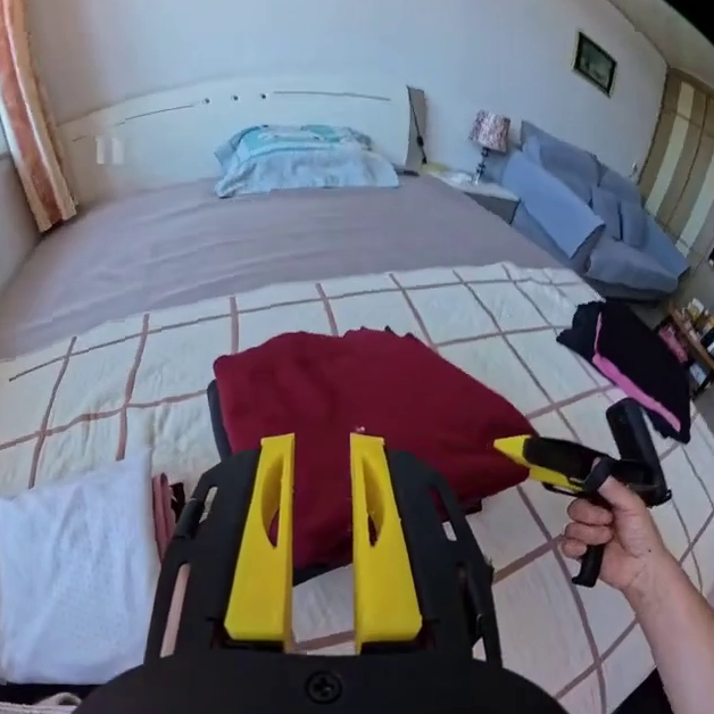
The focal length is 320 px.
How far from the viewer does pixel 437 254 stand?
0.94 metres

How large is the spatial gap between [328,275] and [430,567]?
75.2 cm

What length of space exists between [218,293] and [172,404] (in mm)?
323

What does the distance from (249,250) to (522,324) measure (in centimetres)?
72.5

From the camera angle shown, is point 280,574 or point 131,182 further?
point 131,182

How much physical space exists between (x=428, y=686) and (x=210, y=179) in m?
1.90

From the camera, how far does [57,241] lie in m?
1.04

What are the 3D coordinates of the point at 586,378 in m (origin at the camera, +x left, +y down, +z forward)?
(-0.521, 0.015, 0.633)

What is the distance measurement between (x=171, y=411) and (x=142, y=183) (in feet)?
5.31

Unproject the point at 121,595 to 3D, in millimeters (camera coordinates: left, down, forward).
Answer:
(221, 211, 183)

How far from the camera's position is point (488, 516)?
37.7 cm

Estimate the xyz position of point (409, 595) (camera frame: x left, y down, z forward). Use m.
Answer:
(-0.014, 0.053, 0.059)

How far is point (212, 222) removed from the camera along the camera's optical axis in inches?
40.10

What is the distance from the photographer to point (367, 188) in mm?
1403

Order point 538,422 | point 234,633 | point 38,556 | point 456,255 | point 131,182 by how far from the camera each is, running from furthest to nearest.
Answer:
point 131,182
point 456,255
point 538,422
point 38,556
point 234,633

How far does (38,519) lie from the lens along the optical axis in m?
0.21

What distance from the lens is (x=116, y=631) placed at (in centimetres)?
15.9

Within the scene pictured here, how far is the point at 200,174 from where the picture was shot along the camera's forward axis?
1463mm

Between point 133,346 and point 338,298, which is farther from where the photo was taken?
point 338,298

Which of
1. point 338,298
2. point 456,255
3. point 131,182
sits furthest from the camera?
point 131,182

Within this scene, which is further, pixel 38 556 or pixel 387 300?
pixel 387 300

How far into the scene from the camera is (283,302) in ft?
2.19

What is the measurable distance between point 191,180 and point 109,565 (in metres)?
1.83
